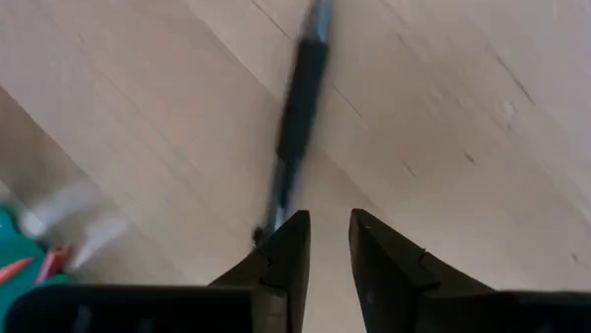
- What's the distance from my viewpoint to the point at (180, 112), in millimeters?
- Approximately 134 mm.
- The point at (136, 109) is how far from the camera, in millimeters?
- The camera is 140 mm from the point at (136, 109).
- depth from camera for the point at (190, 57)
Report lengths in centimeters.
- I'd estimate 12.6 cm.
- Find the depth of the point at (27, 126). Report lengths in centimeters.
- Estimated at 16.1 cm.
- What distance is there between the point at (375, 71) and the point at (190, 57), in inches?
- approx 2.8 in
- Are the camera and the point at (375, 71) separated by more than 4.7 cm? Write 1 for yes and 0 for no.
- 1
